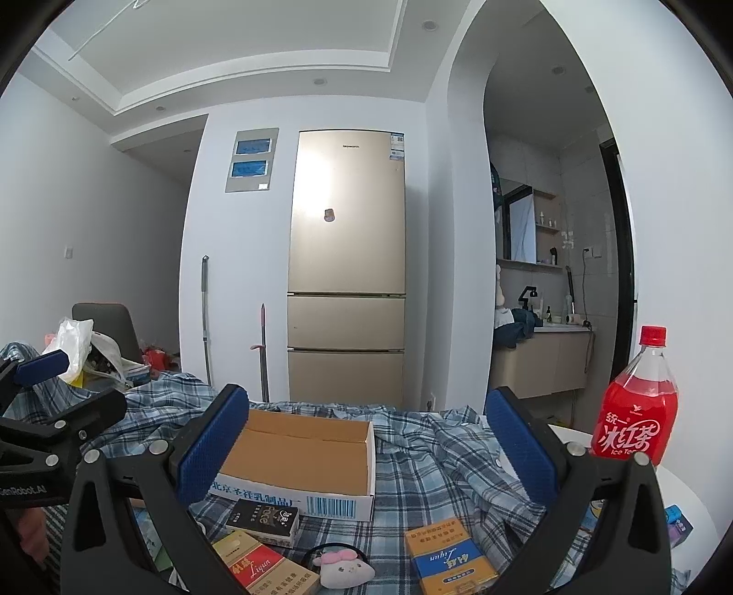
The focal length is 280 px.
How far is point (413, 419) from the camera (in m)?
0.435
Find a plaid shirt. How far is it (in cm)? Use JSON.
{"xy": [439, 469], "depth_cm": 30.5}
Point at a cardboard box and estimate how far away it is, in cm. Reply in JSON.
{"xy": [439, 542], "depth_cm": 17.3}
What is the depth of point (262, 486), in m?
0.226
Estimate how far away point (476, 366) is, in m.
1.352
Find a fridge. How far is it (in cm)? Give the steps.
Pixel: (347, 232)
Edges: (289, 266), (404, 269)
Size in pixels = √((404 - 289)² + (269 - 266)²) = 115 px
True size ≈ 51.1 cm
Depth = focal length × true size / size in pixels = 280 × 51.1 / 115 = 124.4 cm
